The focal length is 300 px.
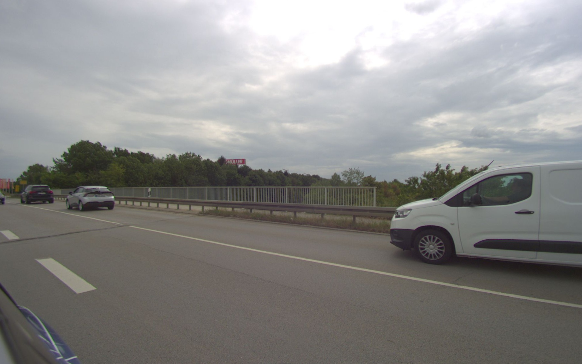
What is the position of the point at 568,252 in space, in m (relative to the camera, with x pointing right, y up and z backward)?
(4.14, -1.02, -4.44)

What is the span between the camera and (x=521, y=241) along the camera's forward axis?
15.7 feet

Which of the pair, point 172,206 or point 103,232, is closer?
point 103,232

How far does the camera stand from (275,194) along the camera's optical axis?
54.5ft

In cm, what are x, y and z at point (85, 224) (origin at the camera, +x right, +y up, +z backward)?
(-799, -167, -1204)

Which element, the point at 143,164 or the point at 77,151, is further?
the point at 77,151

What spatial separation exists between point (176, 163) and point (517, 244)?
76.9m

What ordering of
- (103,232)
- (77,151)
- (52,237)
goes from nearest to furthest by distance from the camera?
(52,237) < (103,232) < (77,151)

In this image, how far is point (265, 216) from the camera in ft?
41.5

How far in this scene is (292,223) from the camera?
11.2 m

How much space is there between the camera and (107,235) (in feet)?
30.4

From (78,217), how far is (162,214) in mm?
3880

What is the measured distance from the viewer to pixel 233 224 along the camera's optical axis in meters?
11.5

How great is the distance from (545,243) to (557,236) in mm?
191

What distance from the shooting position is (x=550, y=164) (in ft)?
16.9

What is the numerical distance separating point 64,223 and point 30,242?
434 cm

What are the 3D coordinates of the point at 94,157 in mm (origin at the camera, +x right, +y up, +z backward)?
(-44631, 5180, -70127)

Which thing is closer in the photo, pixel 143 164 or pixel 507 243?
pixel 507 243

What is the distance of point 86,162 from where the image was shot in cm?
6898

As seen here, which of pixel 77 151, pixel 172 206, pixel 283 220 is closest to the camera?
pixel 283 220

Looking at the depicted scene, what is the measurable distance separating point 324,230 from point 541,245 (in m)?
5.96

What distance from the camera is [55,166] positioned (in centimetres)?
7526

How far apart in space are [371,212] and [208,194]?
13781 millimetres
